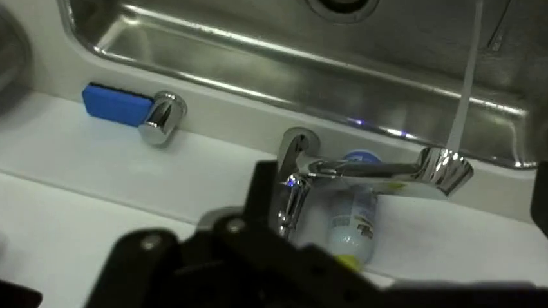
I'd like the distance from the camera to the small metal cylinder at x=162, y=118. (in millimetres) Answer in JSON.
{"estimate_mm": 707}
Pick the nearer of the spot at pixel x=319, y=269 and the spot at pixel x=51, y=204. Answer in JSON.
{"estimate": "spot at pixel x=319, y=269"}
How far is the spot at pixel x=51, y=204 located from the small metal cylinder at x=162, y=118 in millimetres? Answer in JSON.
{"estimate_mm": 186}
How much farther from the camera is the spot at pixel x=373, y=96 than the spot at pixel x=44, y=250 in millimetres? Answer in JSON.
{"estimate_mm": 101}
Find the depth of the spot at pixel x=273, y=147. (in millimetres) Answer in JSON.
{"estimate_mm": 762}
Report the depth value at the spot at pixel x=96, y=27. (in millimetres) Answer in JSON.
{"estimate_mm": 724}
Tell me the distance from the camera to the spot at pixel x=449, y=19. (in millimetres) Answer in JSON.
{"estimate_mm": 671}
